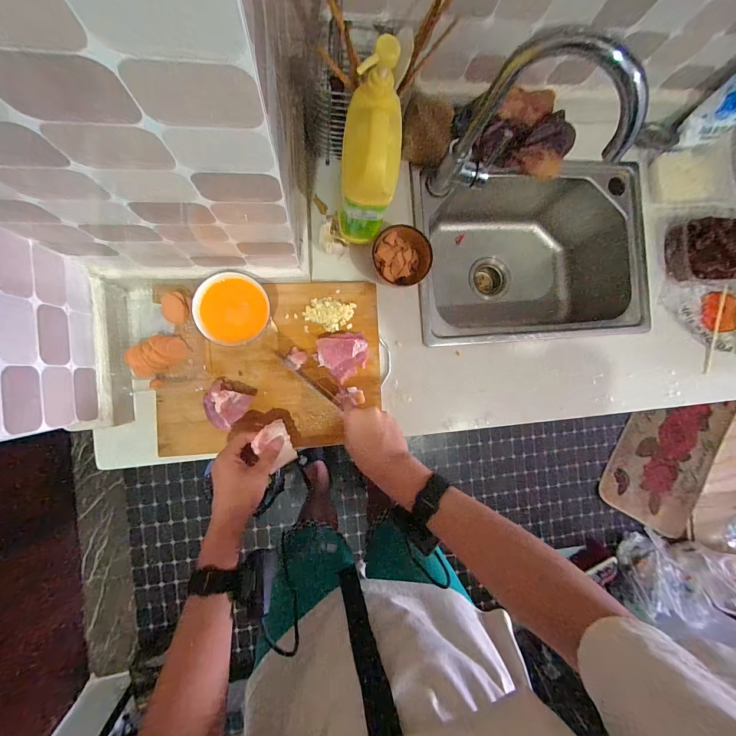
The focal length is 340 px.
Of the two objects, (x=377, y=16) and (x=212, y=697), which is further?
(x=377, y=16)

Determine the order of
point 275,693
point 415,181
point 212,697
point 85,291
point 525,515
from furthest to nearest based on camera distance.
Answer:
1. point 525,515
2. point 415,181
3. point 85,291
4. point 275,693
5. point 212,697

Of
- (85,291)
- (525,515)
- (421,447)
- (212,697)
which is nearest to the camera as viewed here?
(212,697)

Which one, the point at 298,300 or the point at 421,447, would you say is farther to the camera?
the point at 421,447

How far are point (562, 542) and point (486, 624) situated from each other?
3.908 feet

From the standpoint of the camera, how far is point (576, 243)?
0.788 m

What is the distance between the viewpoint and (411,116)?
0.565m

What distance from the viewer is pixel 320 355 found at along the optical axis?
0.563 m

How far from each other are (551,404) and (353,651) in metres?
0.525

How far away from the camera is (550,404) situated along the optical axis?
65.4cm

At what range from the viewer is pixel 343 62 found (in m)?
0.457

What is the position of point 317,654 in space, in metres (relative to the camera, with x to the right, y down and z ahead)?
(-0.064, 0.364, 0.426)

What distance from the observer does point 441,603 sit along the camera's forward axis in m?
0.523

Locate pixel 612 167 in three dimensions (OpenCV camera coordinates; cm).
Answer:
(49.6, -40.8, 68.1)

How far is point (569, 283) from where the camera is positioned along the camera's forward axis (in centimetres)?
82.0

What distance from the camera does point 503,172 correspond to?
0.636m

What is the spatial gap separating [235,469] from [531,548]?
37.2 centimetres

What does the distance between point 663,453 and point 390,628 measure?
1.715 meters

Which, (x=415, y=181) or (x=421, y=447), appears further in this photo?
(x=421, y=447)

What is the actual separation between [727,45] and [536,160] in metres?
0.312

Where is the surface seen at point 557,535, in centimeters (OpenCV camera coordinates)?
(81.8, 72.3, 145.1)

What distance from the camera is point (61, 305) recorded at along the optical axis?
43.1 centimetres

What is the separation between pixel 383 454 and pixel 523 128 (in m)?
0.601
